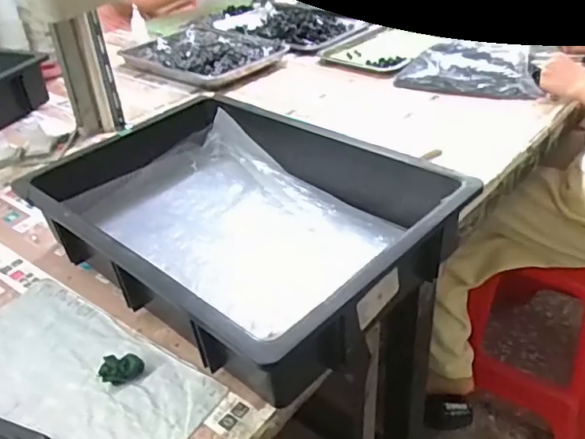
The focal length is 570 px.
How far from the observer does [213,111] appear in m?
0.822

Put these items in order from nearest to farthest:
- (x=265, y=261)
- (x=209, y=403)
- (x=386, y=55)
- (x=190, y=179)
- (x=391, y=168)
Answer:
(x=209, y=403), (x=265, y=261), (x=391, y=168), (x=190, y=179), (x=386, y=55)

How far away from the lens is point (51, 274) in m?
0.673

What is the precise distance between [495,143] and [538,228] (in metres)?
0.205

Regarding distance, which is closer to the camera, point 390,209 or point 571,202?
point 390,209

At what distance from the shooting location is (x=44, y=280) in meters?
0.665

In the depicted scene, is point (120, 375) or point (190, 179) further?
point (190, 179)

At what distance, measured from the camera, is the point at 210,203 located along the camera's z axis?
75.1 centimetres

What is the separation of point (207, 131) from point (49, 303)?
332 millimetres

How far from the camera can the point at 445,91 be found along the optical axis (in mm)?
1062

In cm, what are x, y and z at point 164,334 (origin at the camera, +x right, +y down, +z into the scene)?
(-12.7, 11.5, 56.7)

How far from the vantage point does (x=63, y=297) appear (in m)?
0.634

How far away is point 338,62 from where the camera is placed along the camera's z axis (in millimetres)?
1235

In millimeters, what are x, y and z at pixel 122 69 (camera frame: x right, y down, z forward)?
(-375, -331, 1260)

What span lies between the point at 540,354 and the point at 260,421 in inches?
45.82

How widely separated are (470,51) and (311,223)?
0.610 m

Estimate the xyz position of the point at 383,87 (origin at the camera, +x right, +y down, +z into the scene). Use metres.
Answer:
(0.173, -0.251, 1.088)

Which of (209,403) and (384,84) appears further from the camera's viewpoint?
(384,84)

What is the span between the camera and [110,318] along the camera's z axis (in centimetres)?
59.9

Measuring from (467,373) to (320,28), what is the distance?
0.861 m

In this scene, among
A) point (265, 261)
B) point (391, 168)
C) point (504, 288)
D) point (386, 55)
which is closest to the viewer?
point (265, 261)

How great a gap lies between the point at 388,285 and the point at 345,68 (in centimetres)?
74.6

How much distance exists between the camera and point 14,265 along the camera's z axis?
690 mm
